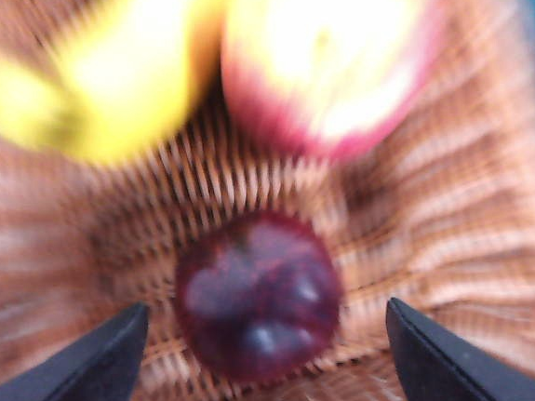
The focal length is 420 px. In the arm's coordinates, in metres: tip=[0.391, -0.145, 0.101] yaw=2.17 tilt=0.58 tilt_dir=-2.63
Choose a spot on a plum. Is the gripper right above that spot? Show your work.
Plum: pixel (258, 298)
Where the gripper would land: (270, 311)
Offset right in the picture ≈ -0.004 m
Offset up in the picture ≈ 0.004 m
Picture right, in the arm's axes = (cos(yaw), sin(yaw)) = (cos(2.17), sin(2.17)) = (-0.564, 0.826)
Picture up, in the arm's axes = (-sin(yaw), cos(yaw)) = (-0.826, -0.564)
Move = offset right × picture right + offset up × picture up = -0.004 × (-0.564, 0.826) + 0.004 × (-0.826, -0.564) = (-0.001, -0.006) m
Goal = tip + move = (0.391, -0.145) + (-0.001, -0.006) = (0.390, -0.151) m
Distance to move = √((-0.001)² + (-0.006)²) = 0.006 m
Lined up (within 0.02 m)? 0.006 < 0.02, so yes
